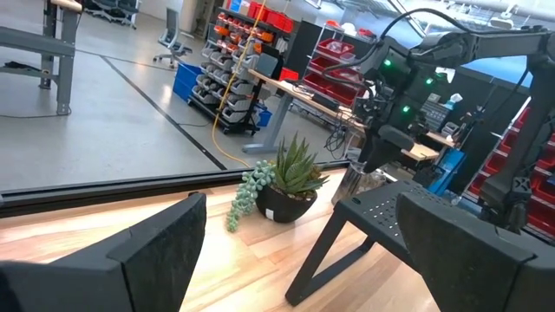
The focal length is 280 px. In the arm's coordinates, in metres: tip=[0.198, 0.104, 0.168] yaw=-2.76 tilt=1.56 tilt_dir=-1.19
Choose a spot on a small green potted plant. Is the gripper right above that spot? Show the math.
Small green potted plant: pixel (286, 198)
Going straight down, the gripper lands: below the image
Offset right in the image ≈ 0.053 m
Offset up in the image ≈ 0.272 m
Image right, in the arm's axes = (cos(yaw), sin(yaw)) = (cos(-2.76), sin(-2.76)) = (-0.928, -0.372)
Image up, in the arm's axes = (-sin(yaw), cos(yaw)) = (0.372, -0.928)
Move = offset right · image right + offset up · image up = 0.053 · (-0.928, -0.372) + 0.272 · (0.372, -0.928) = (0.052, -0.272) m
Target = tip + move = (0.198, 0.104) + (0.052, -0.272) = (0.250, -0.168) m
Length of the move = √(0.052² + (-0.272)²) = 0.277 m
Lined up (within 0.02 m)? 0.277 ≥ 0.02, so no
